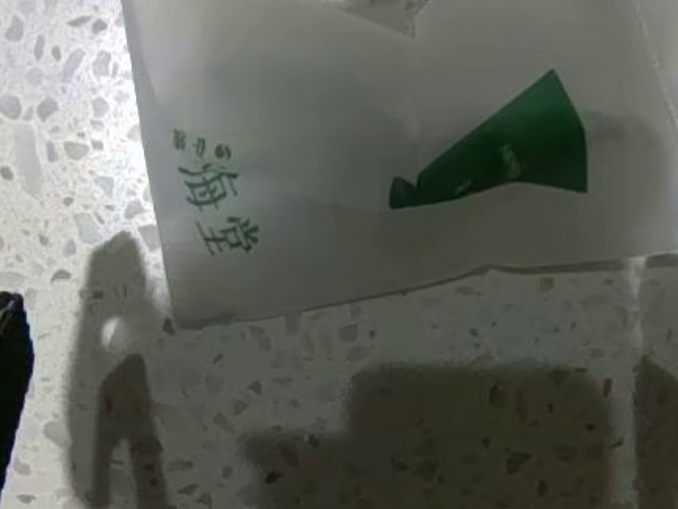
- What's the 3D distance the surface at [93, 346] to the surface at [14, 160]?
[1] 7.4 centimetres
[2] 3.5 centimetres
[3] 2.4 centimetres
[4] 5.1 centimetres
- 2
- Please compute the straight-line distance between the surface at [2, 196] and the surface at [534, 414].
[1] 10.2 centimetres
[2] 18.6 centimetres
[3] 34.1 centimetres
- 1
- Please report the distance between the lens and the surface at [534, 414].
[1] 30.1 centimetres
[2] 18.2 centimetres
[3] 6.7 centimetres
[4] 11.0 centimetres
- 2
